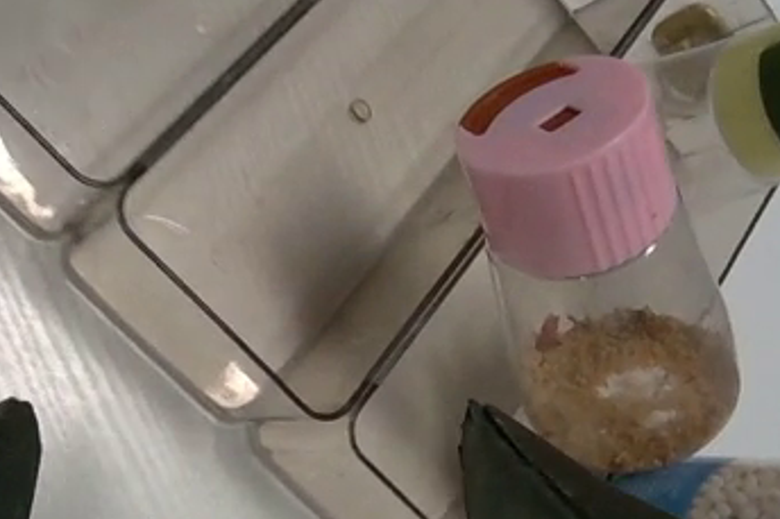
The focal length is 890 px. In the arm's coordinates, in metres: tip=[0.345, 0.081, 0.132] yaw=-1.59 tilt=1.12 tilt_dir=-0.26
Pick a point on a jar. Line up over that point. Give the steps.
Jar: pixel (617, 329)
Spot straight below the gripper: (71, 446)
Offset right in the image ≈ 0.112 m
Offset up in the image ≈ 0.030 m
Image right, in the arm's axes = (cos(yaw), sin(yaw)) = (cos(-1.59), sin(-1.59)) = (-0.019, -1.000)
Image up, in the arm's axes = (-sin(yaw), cos(yaw)) = (1.000, -0.019)
Move = offset right × image right + offset up × image up = 0.112 × (-0.019, -1.000) + 0.030 × (1.000, -0.019) = (0.028, -0.113) m
New position = tip + move = (0.345, 0.081) + (0.028, -0.113) = (0.373, -0.032) m
Distance to move = √(0.028² + (-0.113)²) = 0.116 m
Lined up already (within 0.02 m)? 0.116 ≥ 0.02, so no
